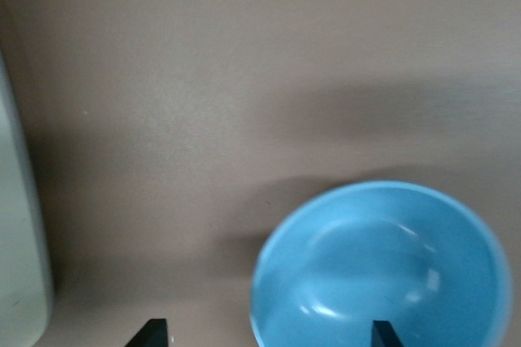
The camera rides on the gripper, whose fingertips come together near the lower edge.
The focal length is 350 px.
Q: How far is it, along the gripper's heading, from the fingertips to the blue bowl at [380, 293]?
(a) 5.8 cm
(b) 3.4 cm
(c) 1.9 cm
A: a
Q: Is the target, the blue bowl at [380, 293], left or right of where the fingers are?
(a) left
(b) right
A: b
